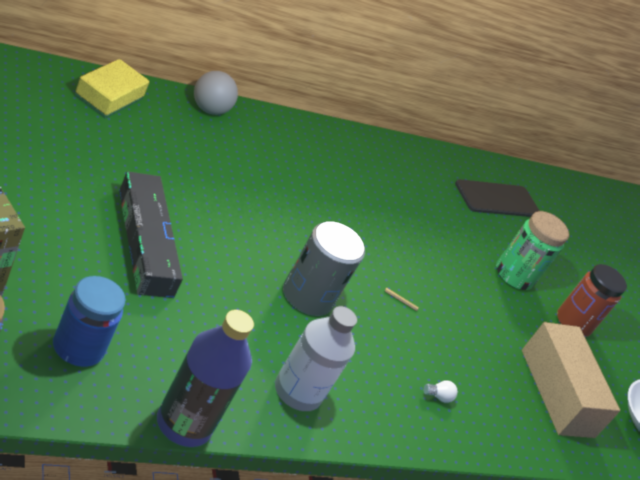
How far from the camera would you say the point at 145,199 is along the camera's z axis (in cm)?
145.1

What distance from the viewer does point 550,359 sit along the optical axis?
154.4 cm

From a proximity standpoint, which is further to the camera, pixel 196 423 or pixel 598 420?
pixel 598 420

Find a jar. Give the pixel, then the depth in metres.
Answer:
[532, 250], 1.659 metres

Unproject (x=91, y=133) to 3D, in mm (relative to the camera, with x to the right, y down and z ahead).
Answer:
(-321, -150, 1562)

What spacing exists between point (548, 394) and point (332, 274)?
363 millimetres

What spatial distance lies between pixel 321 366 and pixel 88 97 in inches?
22.48

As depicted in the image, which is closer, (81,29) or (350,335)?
(350,335)

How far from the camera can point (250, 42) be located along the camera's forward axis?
1724 millimetres

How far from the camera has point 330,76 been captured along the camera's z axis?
180.2cm

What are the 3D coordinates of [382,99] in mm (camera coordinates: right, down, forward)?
(105, -235, 1858)

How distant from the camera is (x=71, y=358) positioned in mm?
1241

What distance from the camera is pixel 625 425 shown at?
158.0 cm

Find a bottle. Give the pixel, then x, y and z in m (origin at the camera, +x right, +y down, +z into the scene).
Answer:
[207,381], at (-0.118, 0.149, 1.168)

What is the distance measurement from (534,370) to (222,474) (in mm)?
815

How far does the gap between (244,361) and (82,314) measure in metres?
0.187

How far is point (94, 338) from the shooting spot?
122.1 cm

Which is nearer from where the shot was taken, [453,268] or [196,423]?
[196,423]

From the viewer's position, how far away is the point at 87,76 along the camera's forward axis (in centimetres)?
159.3
